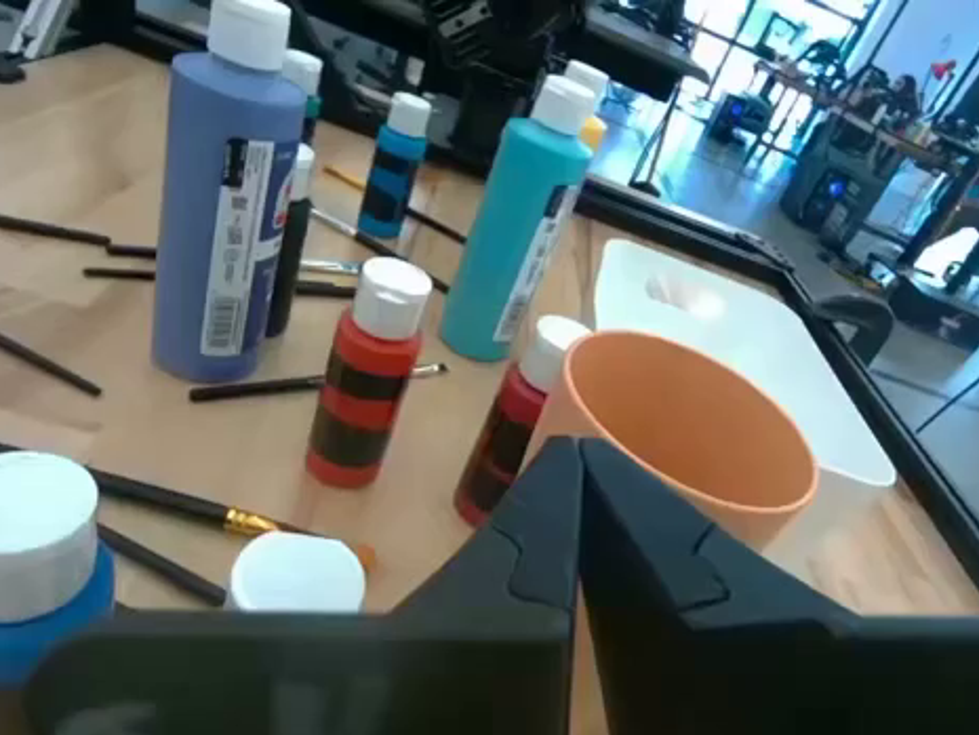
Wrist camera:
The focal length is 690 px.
Question: Which appears later when sweeping across the photo from right to left, the orange-brown cup or the purple-blue paint bottle at x=238, y=106?
A: the orange-brown cup B: the purple-blue paint bottle
Answer: B: the purple-blue paint bottle

Question: Which side of the orange-brown cup, right or left from the camera's view, can a gripper come in from sideways with no risk of bumping the purple-blue paint bottle at x=238, y=106?
A: right B: left
Answer: A: right

Question: Measuring the gap starting at the gripper and ending at the white cap at x=9, y=529, which direction would the ruler point, from the camera's view, left or right?
A: right B: left
Answer: B: left

Question: A bar sliding in from the right side of the image would reach which one last, the white cap at x=9, y=529 or the teal bottle at x=537, y=171?
A: the teal bottle B: the white cap
Answer: B: the white cap

